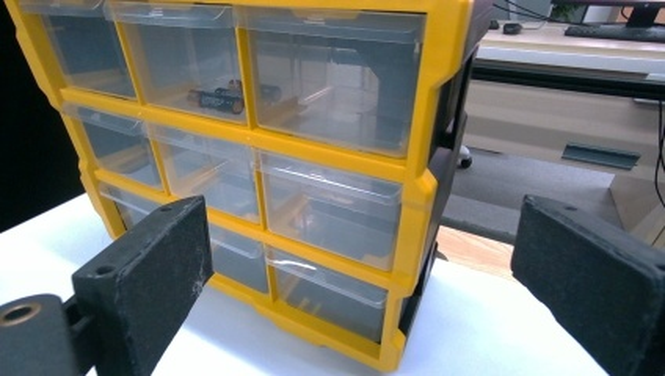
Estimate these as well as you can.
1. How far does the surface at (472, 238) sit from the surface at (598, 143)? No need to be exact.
42 in.
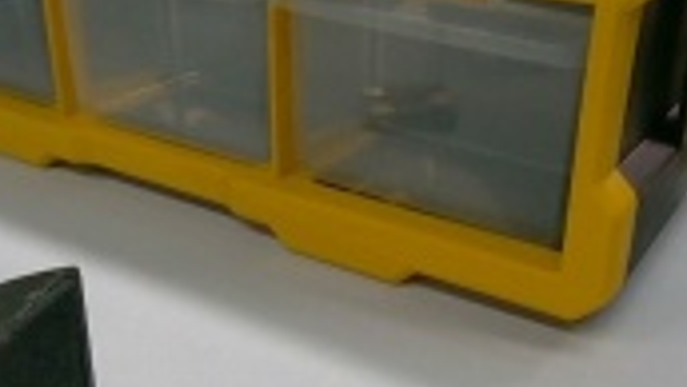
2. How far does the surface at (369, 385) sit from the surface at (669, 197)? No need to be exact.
5 in.
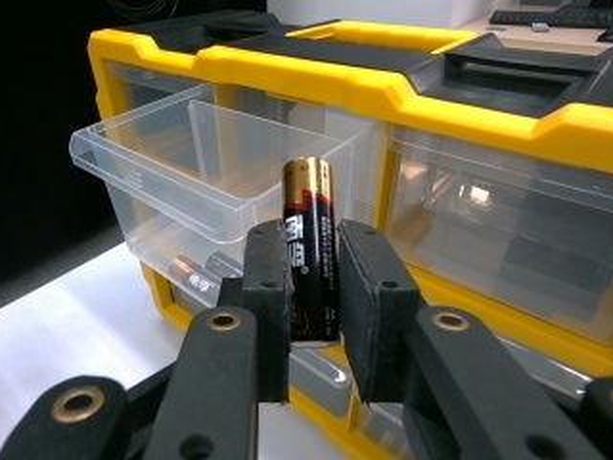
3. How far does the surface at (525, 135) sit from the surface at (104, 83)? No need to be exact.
12 in.
